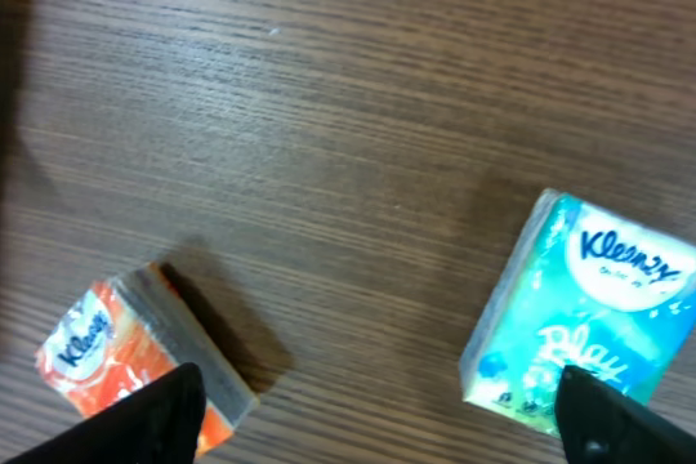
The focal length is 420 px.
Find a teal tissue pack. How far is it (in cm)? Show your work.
Position in the image: (606, 288)
Edges: (537, 429), (636, 224)
Size in pixels = √((636 - 537)² + (429 - 224)²) = 228 px
Actual size ≈ 6.9 cm
Distance = focal length × actual size / size in pixels = 420 × 6.9 / 228 = 12.7 cm
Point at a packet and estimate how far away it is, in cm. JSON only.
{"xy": [128, 334], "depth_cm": 14.9}
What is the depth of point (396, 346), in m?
0.165
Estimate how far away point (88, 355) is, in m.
0.153
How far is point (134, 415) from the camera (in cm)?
6.9
